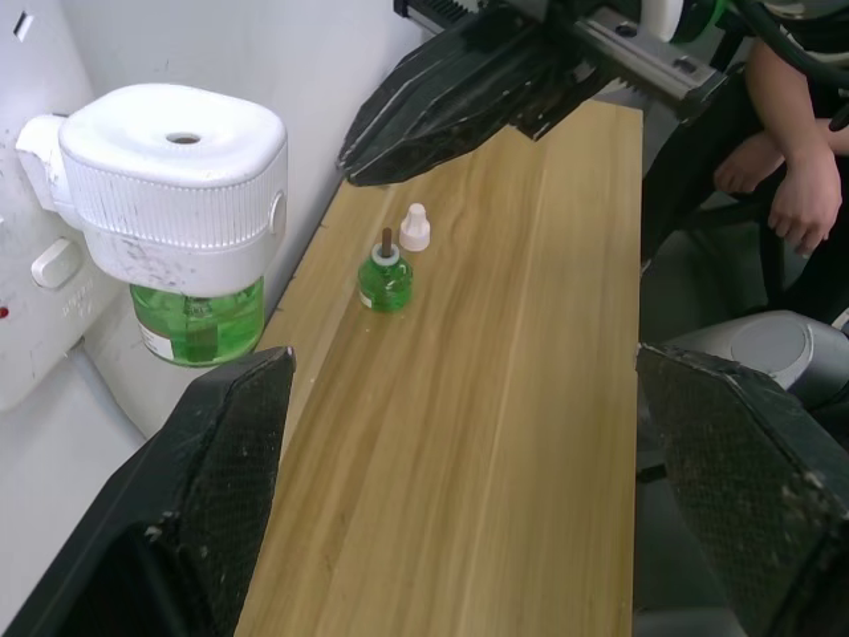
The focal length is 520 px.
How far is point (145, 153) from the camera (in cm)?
12.3
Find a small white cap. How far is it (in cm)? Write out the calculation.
Pixel: (414, 226)
Edge pixels: (415, 203), (415, 251)
Size in pixels = 251 - 203 = 48 px
Real size: about 4.0 cm
Distance = focal length * real size / size in pixels = 520 * 4.0 / 48 = 43.3 cm
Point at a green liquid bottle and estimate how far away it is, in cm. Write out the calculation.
Pixel: (190, 331)
Edge pixels: (141, 327), (263, 321)
Size in pixels = sqrt((263 - 141)^2 + (327 - 321)^2) = 122 px
Real size: about 3.9 cm
Distance = focal length * real size / size in pixels = 520 * 3.9 / 122 = 16.6 cm
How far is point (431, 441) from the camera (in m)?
0.357
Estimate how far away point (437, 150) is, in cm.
14.4
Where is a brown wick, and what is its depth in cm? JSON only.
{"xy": [388, 232], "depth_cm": 38.4}
